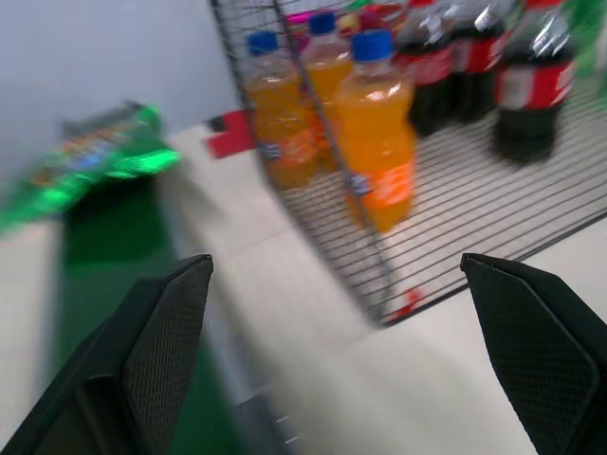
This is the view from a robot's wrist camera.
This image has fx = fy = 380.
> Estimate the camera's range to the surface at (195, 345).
9.0 centimetres
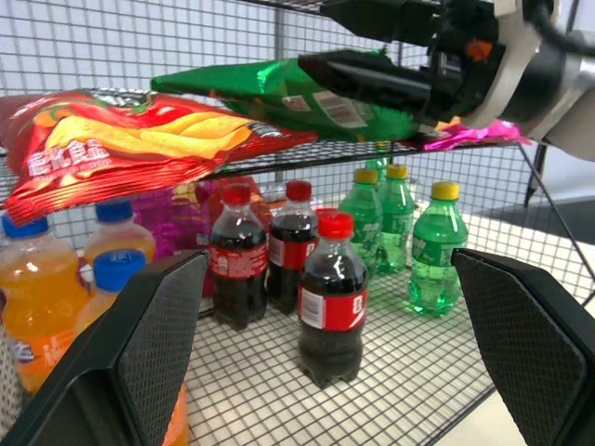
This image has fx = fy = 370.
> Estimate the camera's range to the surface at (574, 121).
17.7 centimetres
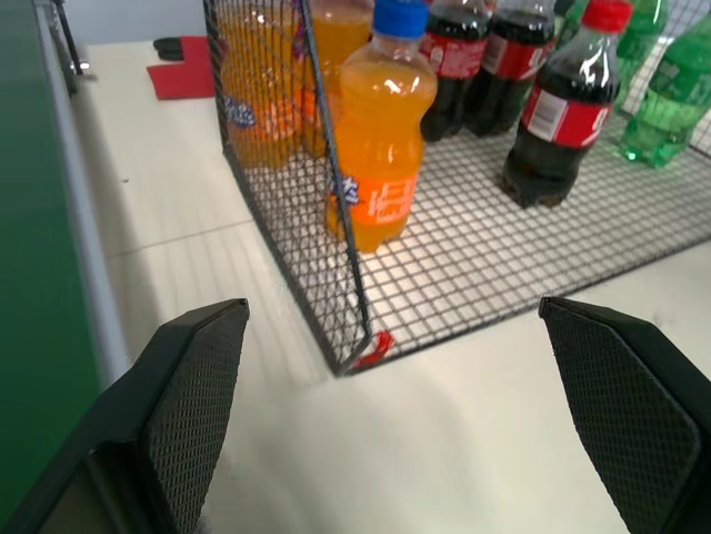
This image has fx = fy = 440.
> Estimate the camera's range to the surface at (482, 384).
25.6 centimetres
